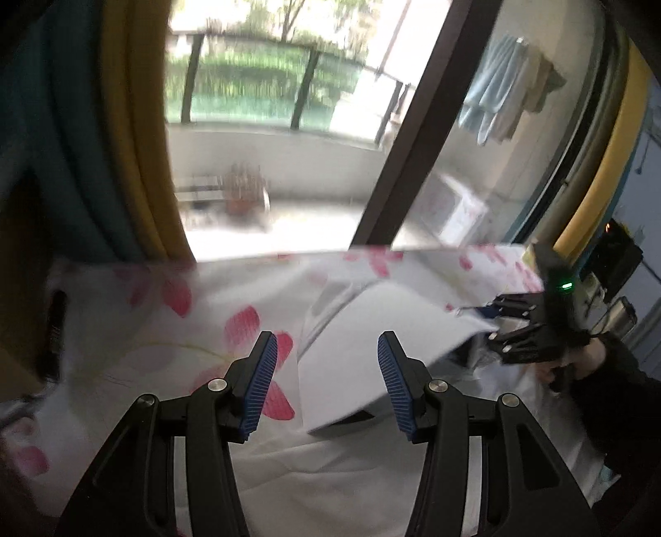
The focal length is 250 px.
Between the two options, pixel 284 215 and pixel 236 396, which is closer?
pixel 236 396

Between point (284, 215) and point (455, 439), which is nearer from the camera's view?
point (455, 439)

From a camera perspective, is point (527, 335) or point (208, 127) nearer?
point (527, 335)

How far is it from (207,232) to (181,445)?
1.391 meters

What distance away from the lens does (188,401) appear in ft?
0.232

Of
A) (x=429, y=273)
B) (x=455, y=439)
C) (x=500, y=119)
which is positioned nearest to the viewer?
(x=455, y=439)

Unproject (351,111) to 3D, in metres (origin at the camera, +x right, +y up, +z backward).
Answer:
(0.188, 1.206, -1.655)

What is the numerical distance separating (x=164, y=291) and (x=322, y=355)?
0.520ft

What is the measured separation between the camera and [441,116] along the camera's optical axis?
299 mm

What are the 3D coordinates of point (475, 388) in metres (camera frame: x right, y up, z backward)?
(0.166, -0.132, -0.227)

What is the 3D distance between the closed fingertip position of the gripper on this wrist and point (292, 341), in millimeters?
101

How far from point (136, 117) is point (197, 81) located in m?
1.561

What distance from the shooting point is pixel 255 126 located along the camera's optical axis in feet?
4.715

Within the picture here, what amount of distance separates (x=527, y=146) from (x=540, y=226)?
94.7cm

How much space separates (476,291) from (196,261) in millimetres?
411

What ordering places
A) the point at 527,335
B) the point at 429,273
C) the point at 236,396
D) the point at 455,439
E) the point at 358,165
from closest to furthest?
1. the point at 455,439
2. the point at 236,396
3. the point at 527,335
4. the point at 429,273
5. the point at 358,165

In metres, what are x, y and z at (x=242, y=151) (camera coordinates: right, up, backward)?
(-0.543, 0.767, -1.457)

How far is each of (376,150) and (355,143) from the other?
0.618 ft

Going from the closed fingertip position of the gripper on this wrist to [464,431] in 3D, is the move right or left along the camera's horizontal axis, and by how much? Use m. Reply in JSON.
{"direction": "right", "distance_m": 0.039}

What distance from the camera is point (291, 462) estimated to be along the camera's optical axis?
0.469 feet

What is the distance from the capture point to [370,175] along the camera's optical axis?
1.997 m

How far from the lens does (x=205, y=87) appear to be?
3.667ft

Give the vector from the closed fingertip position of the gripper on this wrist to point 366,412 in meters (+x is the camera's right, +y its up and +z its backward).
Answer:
(0.033, -0.081, -0.053)

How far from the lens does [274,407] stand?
0.571 ft

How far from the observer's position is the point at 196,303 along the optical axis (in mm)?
212

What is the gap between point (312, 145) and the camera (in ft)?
5.308

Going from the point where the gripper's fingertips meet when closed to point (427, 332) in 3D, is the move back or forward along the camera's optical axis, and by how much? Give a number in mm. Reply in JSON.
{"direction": "forward", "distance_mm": 46}
